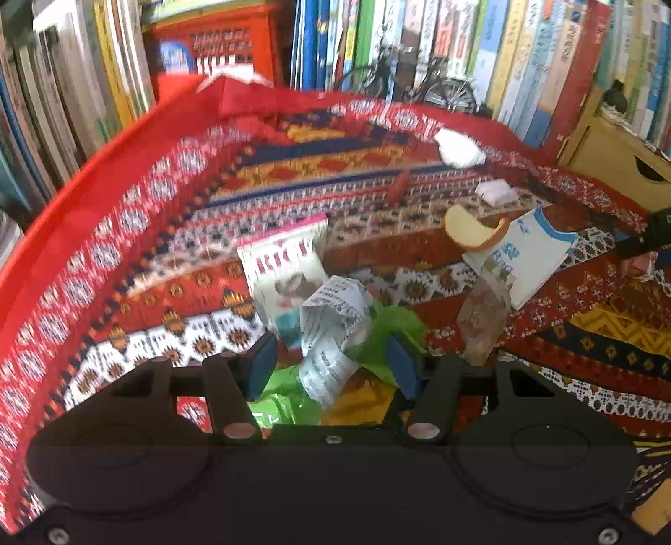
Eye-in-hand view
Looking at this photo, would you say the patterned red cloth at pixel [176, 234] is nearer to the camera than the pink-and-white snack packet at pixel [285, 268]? No
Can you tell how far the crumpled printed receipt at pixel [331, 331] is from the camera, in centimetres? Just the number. 13.8
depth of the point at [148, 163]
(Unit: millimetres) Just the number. 248
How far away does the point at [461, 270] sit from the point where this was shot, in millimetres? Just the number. 217
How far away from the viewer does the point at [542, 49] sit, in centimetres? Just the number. 23.2
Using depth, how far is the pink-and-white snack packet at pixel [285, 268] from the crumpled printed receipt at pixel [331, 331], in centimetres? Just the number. 5.7
